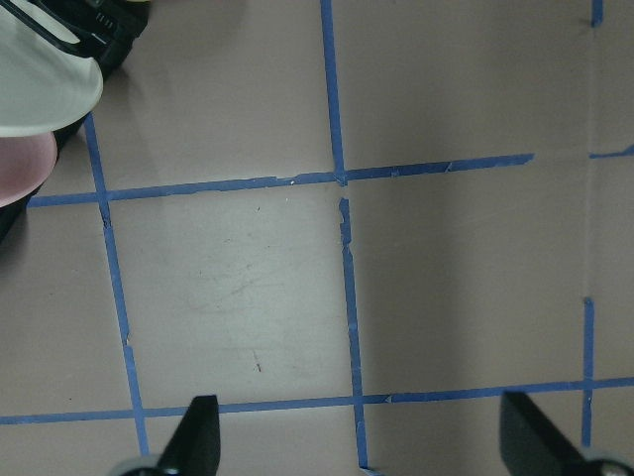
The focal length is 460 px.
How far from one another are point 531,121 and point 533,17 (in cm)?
9.2

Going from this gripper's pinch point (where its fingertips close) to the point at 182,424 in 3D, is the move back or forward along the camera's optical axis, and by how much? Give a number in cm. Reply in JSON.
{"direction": "back", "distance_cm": 3.5}

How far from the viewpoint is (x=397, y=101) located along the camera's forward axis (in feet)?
1.428

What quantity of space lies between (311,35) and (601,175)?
307 millimetres

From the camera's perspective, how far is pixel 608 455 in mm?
485

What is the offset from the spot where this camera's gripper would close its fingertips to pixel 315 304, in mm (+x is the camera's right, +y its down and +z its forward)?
(-18, 12, 316)

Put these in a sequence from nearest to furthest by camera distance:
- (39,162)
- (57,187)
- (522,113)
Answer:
(39,162) < (522,113) < (57,187)

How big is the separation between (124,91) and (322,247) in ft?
0.803

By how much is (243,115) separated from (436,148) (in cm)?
18.9

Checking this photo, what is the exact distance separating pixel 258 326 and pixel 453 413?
0.230m

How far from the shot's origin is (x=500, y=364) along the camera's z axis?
0.482 metres

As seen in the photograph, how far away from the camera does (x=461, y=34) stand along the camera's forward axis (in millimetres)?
421

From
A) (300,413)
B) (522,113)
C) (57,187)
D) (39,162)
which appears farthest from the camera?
(300,413)

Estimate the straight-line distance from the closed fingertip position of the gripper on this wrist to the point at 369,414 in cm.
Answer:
36.5

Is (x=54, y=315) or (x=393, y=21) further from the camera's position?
(x=54, y=315)

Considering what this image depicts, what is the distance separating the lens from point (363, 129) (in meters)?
0.441

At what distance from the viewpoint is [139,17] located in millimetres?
417

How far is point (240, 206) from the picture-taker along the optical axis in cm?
46.0

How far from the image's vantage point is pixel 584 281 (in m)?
0.460

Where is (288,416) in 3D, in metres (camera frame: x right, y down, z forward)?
(-0.036, 0.196, 0.502)

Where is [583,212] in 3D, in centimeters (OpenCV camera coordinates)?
(25.6, -2.4, 44.6)

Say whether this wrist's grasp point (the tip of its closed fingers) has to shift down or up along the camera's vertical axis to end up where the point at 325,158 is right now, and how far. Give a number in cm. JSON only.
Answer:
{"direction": "up", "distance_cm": 13.6}

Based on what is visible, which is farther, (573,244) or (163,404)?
(163,404)

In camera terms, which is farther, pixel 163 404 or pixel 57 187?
pixel 163 404

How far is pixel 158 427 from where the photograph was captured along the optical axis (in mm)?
511

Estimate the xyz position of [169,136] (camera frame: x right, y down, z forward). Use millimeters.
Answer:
(-148, -99, 449)
